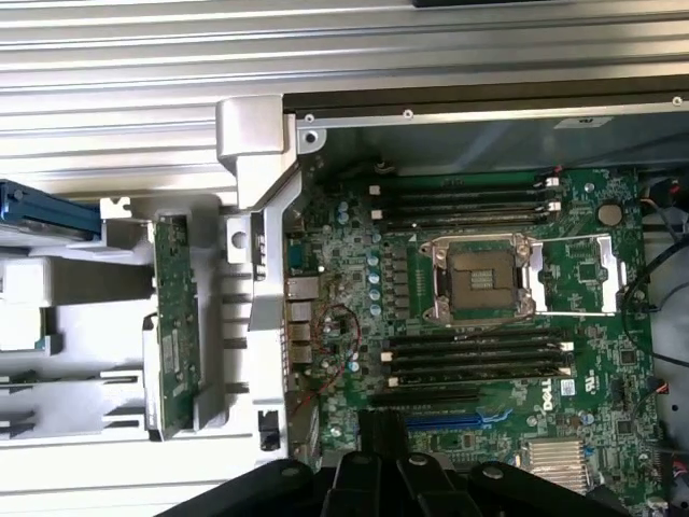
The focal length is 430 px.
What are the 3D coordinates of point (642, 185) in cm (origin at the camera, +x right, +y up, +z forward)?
(25.9, 6.7, 36.3)

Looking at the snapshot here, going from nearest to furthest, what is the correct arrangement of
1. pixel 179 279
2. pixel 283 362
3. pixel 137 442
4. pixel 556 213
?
pixel 283 362 < pixel 179 279 < pixel 556 213 < pixel 137 442

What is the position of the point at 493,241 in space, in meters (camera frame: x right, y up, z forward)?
(0.128, 0.018, 0.360)

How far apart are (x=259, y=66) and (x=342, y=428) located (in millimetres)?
332

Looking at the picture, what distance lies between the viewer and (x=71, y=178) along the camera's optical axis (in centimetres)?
38.7

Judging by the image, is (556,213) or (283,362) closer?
(283,362)

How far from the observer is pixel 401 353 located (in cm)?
35.0

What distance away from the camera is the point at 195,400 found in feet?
1.09

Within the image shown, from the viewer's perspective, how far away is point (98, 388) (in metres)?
0.37

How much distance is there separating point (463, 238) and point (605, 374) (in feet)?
0.54

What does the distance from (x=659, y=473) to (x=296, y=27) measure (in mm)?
503

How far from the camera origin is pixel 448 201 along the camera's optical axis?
36.0 centimetres

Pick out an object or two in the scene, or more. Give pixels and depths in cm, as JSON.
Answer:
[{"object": "gpu", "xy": [176, 323], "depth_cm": 31.6}, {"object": "holder", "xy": [65, 291], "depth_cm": 24.7}, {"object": "motherboard", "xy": [345, 269], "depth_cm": 36.0}, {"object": "processor socket", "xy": [479, 278], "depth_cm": 35.7}]

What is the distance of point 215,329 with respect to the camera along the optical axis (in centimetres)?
37.5

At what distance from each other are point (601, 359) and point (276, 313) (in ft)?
0.96

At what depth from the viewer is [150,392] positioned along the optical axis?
0.970ft

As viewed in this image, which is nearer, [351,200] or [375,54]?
[351,200]

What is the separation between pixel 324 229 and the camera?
36.1 centimetres
